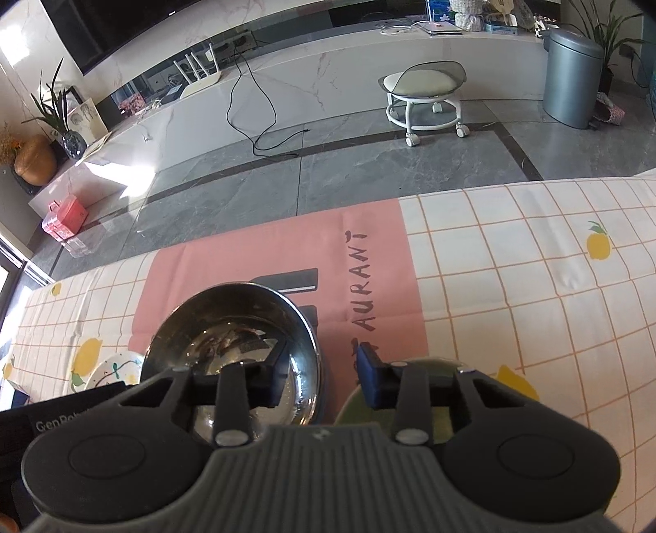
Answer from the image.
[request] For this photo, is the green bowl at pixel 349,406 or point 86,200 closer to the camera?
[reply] green bowl at pixel 349,406
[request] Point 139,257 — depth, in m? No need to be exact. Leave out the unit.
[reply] 0.35
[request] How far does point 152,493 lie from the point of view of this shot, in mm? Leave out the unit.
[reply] 36
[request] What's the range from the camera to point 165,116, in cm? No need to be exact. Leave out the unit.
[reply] 111
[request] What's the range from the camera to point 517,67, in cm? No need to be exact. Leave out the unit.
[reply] 86
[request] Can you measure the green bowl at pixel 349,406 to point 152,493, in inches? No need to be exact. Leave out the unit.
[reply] 5
